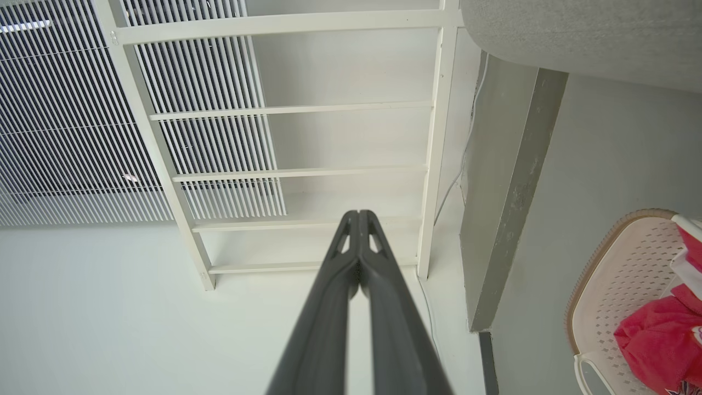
Question: From the camera, how far is point [233, 271]? Round it.
Answer: About 100 centimetres.

Question: Camera distance of point [127, 366]? Round it.
Answer: About 93 centimetres.

Question: Depth estimate for point [386, 119], please. Round it.
Answer: About 99 centimetres.

Question: What's the z-distance of point [171, 299] from the camera? Round it.
Answer: About 100 centimetres.

Question: Check which of point [510, 286] and point [228, 264] is farther from the camera.
Answer: Point [228, 264].

Question: what's the real distance point [233, 271] to point [127, 366]
Round it.
Answer: About 51 centimetres.

